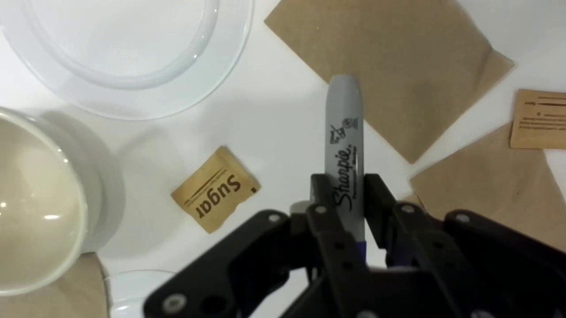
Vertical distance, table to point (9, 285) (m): 0.059
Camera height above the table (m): 0.259
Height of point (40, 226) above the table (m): 0.015
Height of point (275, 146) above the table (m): 0.000
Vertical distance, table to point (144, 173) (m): 0.000
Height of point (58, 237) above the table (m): 0.024
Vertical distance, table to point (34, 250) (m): 0.032
